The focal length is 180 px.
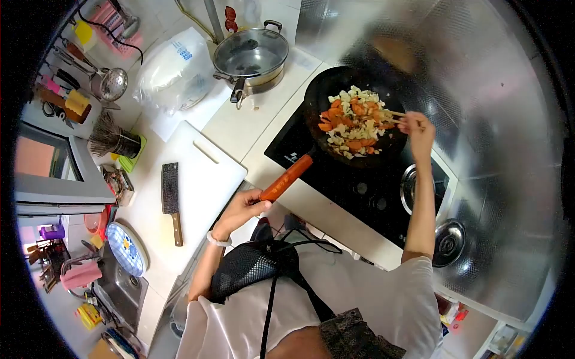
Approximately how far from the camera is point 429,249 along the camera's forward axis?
0.300m

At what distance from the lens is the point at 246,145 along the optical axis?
23.45 inches

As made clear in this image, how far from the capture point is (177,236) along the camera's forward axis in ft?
1.661

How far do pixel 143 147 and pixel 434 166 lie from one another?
1231mm

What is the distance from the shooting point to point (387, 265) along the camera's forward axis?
57.0 cm

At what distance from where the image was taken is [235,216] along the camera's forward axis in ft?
1.161

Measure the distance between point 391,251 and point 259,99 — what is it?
2.420ft

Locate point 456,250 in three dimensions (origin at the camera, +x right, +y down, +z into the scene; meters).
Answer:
(0.632, 0.279, 0.477)

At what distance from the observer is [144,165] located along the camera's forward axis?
53.7 cm

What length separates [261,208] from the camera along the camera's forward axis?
0.366m

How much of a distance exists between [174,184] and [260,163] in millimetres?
317

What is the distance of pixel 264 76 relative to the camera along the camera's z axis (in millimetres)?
564

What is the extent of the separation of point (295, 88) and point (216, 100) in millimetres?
289

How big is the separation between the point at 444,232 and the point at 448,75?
84.4 centimetres

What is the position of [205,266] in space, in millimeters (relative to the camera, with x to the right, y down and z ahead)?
(-192, 183, 322)

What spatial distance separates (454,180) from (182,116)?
124.7 centimetres

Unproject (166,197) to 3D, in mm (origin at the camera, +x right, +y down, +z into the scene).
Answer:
(-451, 59, 519)

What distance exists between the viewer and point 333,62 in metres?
0.638
